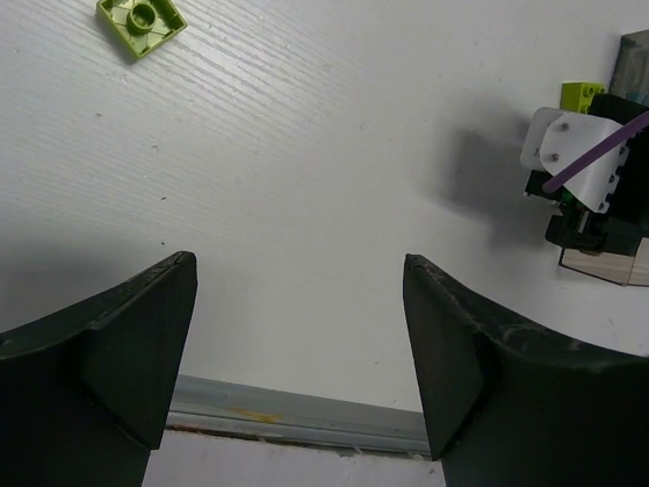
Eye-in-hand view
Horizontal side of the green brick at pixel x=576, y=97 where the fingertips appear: left
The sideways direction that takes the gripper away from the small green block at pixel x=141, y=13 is right.
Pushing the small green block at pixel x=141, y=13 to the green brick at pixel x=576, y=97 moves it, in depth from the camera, farther
